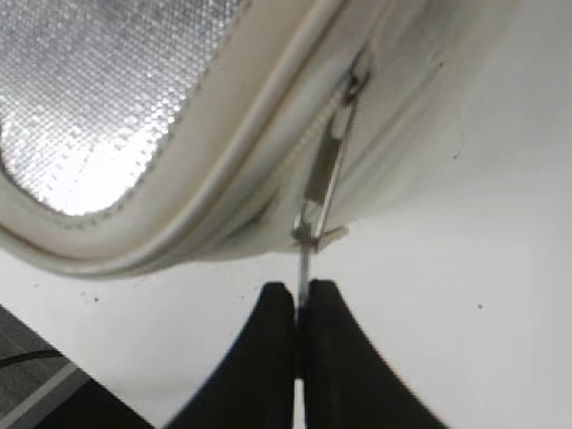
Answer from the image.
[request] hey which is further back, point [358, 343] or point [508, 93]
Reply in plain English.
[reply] Point [508, 93] is further.
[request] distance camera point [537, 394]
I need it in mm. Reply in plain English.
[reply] The camera is 198 mm from point [537, 394].
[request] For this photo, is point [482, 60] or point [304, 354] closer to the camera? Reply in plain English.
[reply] Point [304, 354] is nearer.
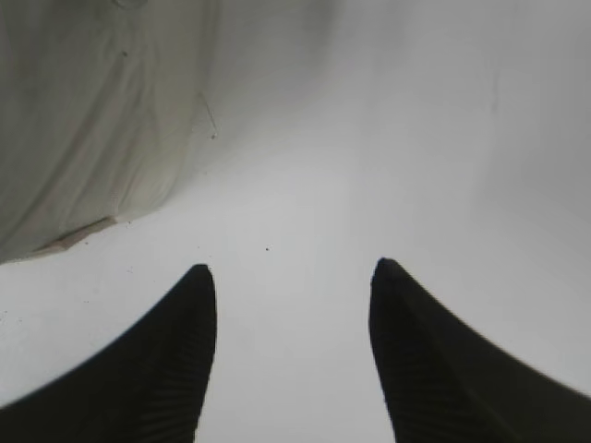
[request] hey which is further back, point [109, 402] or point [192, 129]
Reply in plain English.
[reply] Point [192, 129] is further.
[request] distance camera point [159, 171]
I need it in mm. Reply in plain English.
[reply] The camera is 187 mm from point [159, 171].
